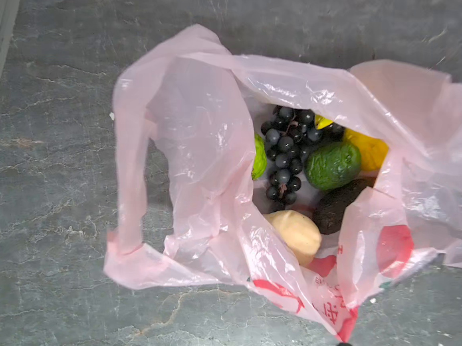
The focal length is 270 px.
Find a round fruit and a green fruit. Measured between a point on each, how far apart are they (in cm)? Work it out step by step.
Round fruit: pixel (282, 159), depth ≈ 33.9 cm
Green fruit: pixel (333, 167), depth ≈ 32.1 cm
Difference in the image plane ≈ 5.9 cm
Depth difference = 33.9 - 32.1 = 1.8 cm
Distance = √(difference in the image plane² + depth difference²) = √(5.9² + 1.8²) = 6.2 cm
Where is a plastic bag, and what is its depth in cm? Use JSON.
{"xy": [458, 132], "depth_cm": 19.8}
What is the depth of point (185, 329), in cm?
34.1
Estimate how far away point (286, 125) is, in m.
0.35
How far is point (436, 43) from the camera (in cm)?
41.9
